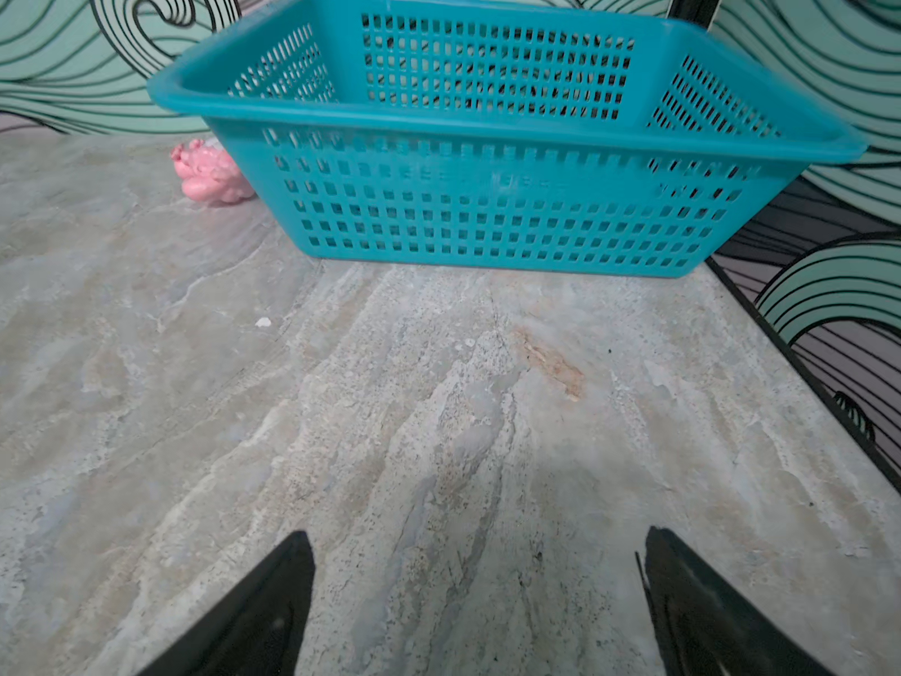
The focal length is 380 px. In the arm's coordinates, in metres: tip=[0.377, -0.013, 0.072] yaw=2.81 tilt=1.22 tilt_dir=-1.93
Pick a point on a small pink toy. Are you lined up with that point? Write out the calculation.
Small pink toy: pixel (215, 181)
Spot straight below the gripper: (455, 605)
Error right in the image: about -0.178 m
Error up in the image: about 0.233 m
Image right, in the arm's axes = (cos(yaw), sin(yaw)) = (cos(2.81), sin(2.81)) = (-0.946, 0.326)
Image up, in the arm's axes = (-sin(yaw), cos(yaw)) = (-0.326, -0.946)
Move = error right * image right + error up * image up = -0.178 * (-0.946, 0.326) + 0.233 * (-0.326, -0.946) = (0.092, -0.278) m
Goal = tip + move = (0.377, -0.013) + (0.092, -0.278) = (0.469, -0.291) m
Distance to move = sqrt(0.092^2 + (-0.278)^2) = 0.293 m
Lined up (within 0.02 m)? 0.293 >= 0.02, so no
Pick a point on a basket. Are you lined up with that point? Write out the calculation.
Basket: pixel (489, 134)
Spot straight below the gripper: (455, 605)
Error right in the image: about 0.006 m
Error up in the image: about 0.149 m
Image right, in the arm's axes = (cos(yaw), sin(yaw)) = (cos(2.81), sin(2.81)) = (-0.946, 0.326)
Image up, in the arm's axes = (-sin(yaw), cos(yaw)) = (-0.326, -0.946)
Move = error right * image right + error up * image up = 0.006 * (-0.946, 0.326) + 0.149 * (-0.326, -0.946) = (-0.054, -0.139) m
Goal = tip + move = (0.377, -0.013) + (-0.054, -0.139) = (0.323, -0.152) m
Distance to move = sqrt((-0.054)^2 + (-0.139)^2) = 0.149 m
Lined up (within 0.02 m)? 0.149 >= 0.02, so no
